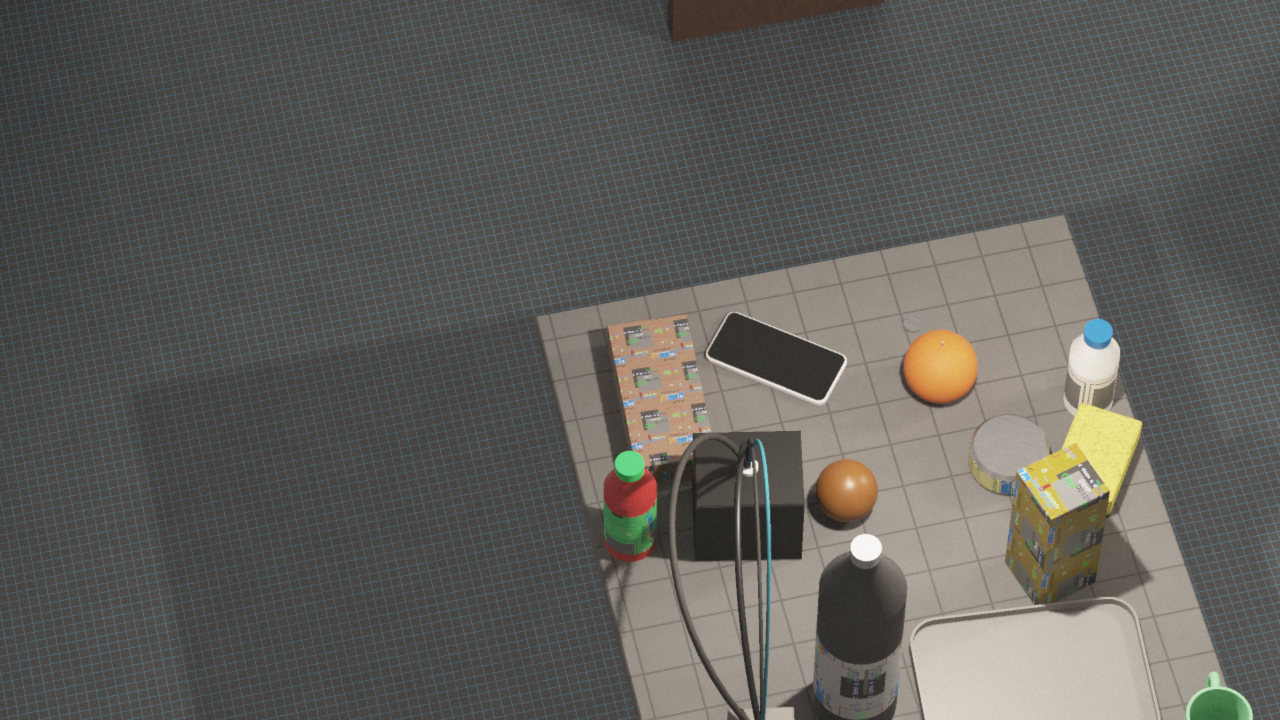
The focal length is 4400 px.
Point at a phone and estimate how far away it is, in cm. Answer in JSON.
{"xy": [776, 358], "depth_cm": 478.3}
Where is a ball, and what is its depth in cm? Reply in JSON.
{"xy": [846, 490], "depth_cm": 462.8}
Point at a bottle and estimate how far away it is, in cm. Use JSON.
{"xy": [1092, 368], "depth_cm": 466.7}
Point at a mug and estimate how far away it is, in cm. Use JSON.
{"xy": [1218, 703], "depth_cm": 447.3}
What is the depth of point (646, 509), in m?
4.575
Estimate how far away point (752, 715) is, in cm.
437.1
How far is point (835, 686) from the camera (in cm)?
445.9
